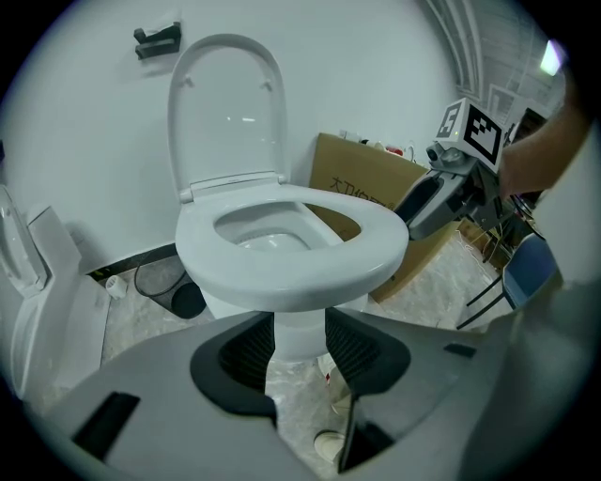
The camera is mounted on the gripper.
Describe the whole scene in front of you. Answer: A white toilet with its lid and seat visible stands in front of a white wall, with a large piece of brown cardboard beside it. A dark bin sits on the floor to the left, near another white fixture at the edge of the view. On the right, a person's arm reaches in by a gripper-like device carrying black-and-white square markers, with a blue chair behind it.
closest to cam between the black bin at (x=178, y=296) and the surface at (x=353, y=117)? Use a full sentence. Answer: Between the black bin at (x=178, y=296) and the surface at (x=353, y=117), the lens is nearest to the black bin at (x=178, y=296).
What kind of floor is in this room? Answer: A light grey, marbled-looking floor.
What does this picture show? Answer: It shows a white toilet against a white wall, seen from above your gripper's jaws, with another gripper-like device and a person's arm on the right.
